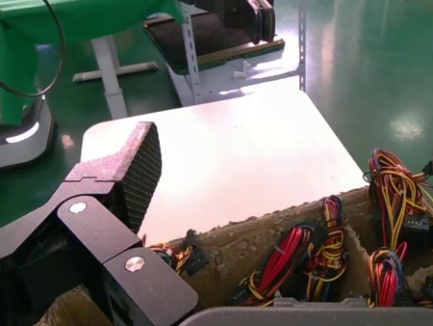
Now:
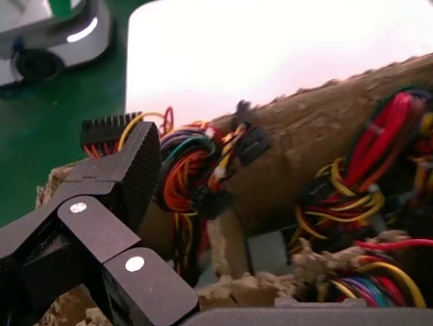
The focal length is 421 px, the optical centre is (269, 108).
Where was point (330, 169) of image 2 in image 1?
[248, 279]
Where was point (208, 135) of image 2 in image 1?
[168, 254]
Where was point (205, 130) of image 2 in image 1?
[166, 250]
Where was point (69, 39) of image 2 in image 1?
[8, 140]
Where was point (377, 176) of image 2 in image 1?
[279, 284]
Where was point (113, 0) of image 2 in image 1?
[56, 104]
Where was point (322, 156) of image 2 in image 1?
[243, 270]
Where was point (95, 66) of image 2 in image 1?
[29, 168]
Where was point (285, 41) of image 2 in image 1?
[221, 167]
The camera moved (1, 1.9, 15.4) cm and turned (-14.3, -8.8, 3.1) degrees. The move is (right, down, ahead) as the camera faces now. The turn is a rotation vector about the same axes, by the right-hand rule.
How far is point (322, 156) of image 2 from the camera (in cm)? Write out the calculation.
In image 1: (243, 270)
Lens distortion: small
Without the rotation = (243, 270) rotated by (14.3, 8.8, -3.1) degrees = (313, 157)
Parallax in x = 313 − 322 = -9 px, too small to triangulate
Depth by eye ≈ 32.0 cm
